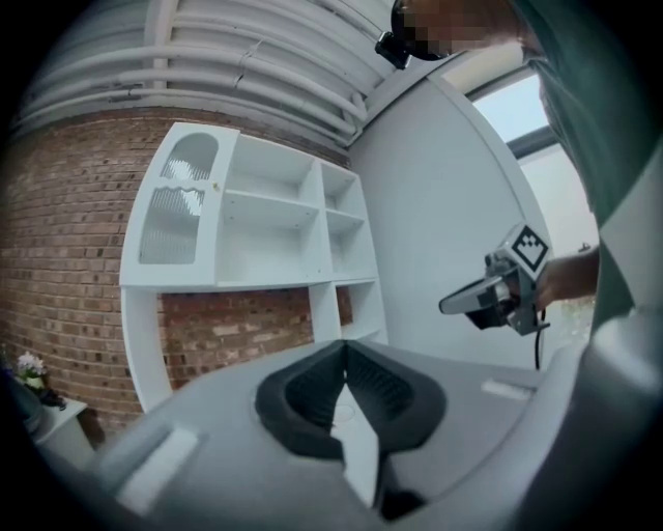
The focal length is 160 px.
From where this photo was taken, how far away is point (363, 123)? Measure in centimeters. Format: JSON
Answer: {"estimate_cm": 111.6}
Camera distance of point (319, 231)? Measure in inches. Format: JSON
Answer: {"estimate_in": 26.7}
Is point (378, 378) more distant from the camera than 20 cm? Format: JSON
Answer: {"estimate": false}
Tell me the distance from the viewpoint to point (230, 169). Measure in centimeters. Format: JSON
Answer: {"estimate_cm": 51.4}
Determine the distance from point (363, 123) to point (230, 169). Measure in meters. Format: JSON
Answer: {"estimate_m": 1.236}
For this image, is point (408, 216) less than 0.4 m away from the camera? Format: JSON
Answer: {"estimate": false}
